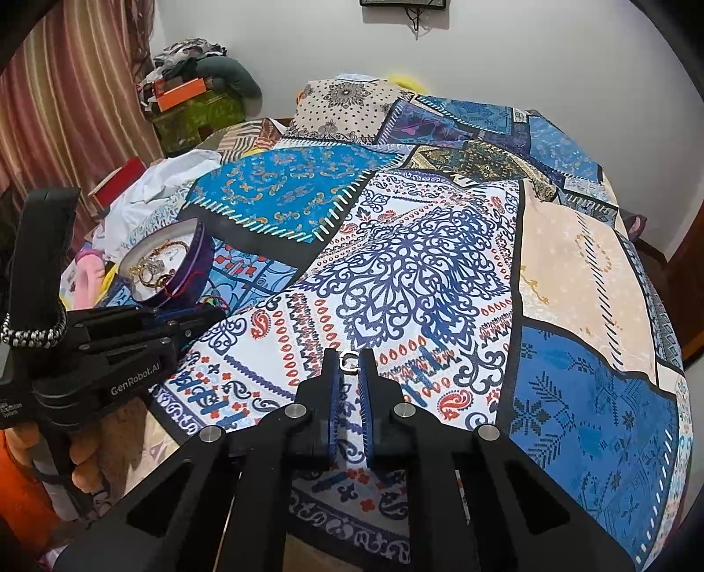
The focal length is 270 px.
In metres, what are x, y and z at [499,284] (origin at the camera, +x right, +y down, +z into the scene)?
(0.099, -0.005, 0.153)

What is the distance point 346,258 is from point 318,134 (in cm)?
47.0

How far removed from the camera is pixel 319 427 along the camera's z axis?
0.245 ft

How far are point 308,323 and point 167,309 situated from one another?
0.407 ft

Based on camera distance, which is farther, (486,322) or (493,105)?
(493,105)

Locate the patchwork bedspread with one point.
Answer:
[572, 273]

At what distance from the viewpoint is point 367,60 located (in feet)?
3.325

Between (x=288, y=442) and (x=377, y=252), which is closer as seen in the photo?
(x=288, y=442)

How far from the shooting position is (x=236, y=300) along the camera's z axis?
8.00 inches

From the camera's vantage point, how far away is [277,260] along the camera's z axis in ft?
0.752

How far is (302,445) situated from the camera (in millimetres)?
67

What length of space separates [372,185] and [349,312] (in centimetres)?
17.9

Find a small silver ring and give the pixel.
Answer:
(349, 361)

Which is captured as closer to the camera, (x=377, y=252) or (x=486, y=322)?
(x=486, y=322)

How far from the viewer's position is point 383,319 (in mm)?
138

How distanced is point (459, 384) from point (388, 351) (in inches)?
1.49

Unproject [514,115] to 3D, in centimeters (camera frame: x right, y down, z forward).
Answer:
(46.0, -47.2, 51.0)

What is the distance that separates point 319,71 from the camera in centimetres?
113.8

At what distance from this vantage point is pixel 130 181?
84.5cm
